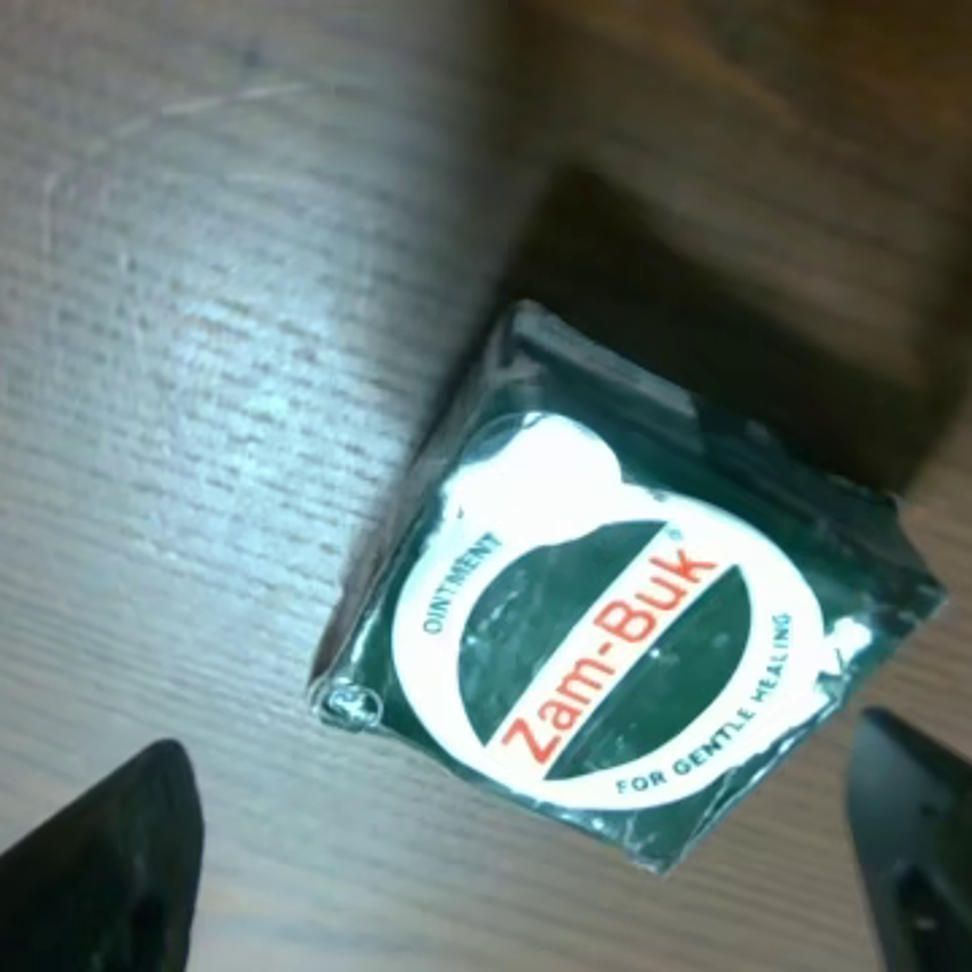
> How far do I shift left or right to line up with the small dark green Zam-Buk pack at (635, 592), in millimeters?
With respect to the gripper tips, the lateral displacement of the small dark green Zam-Buk pack at (635, 592) is 16 millimeters right.
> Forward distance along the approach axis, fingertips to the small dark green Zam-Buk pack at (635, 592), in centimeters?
In the pointing direction, the distance still to close between the jaws and the small dark green Zam-Buk pack at (635, 592) is 1.7 centimeters.
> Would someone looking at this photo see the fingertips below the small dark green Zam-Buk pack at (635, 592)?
Yes.
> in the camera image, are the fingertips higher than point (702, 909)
Yes.
